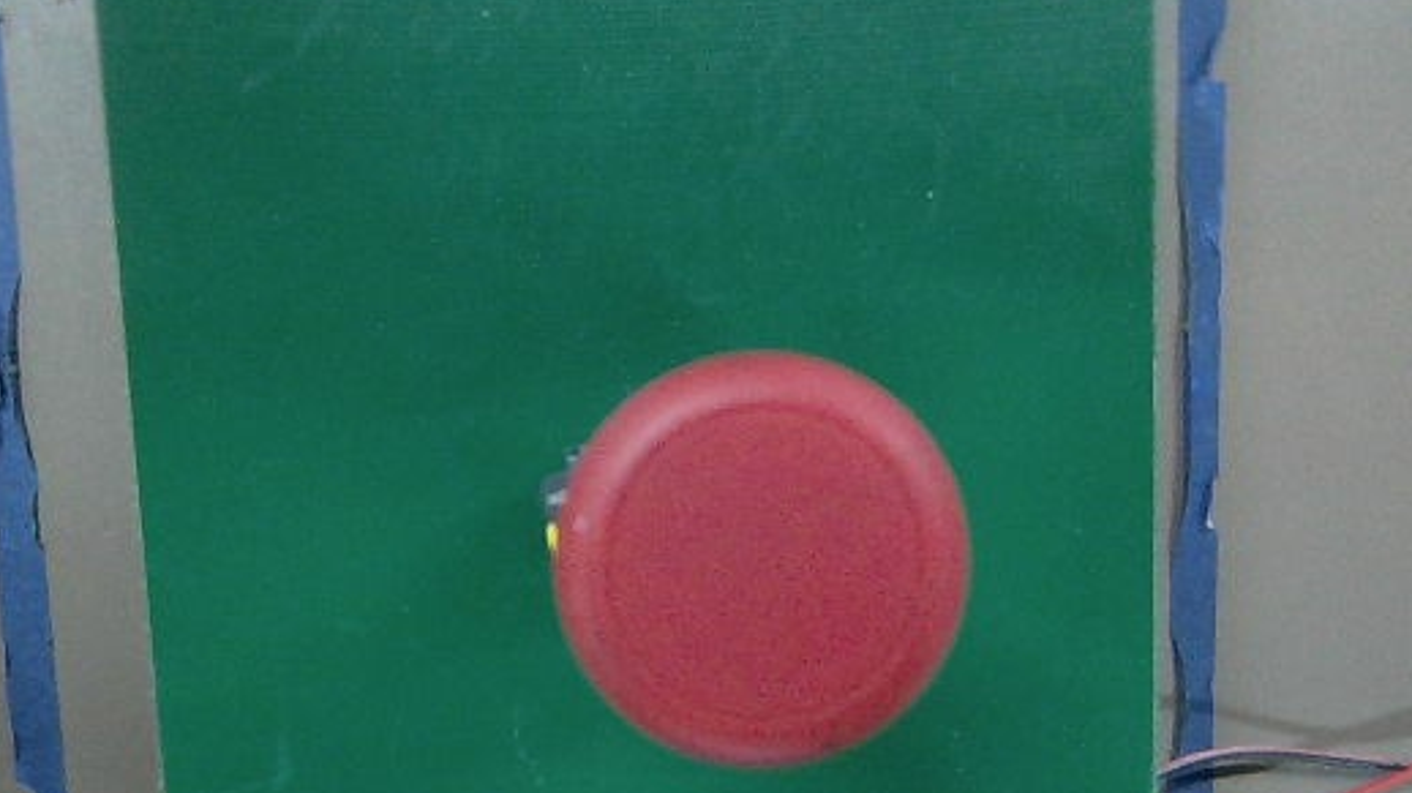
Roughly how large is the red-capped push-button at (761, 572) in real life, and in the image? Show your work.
Actual size ≈ 4.8 cm
Opposite edges: (761, 352), (761, 767)
Apparent size = 767 − 352 = 415 px
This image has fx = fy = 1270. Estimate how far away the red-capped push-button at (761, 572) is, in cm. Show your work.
Depth = focal length × actual size ÷ apparent size = 1270 × 4.8 ÷ 415 = 14.7 cm
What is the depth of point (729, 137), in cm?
18.1
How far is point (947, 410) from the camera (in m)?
0.187
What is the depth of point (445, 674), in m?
0.186
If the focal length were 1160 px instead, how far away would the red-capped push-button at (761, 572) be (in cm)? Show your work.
Depth = focal length × actual size ÷ apparent size = 1160 × 4.8 ÷ 415 = 13.4 cm
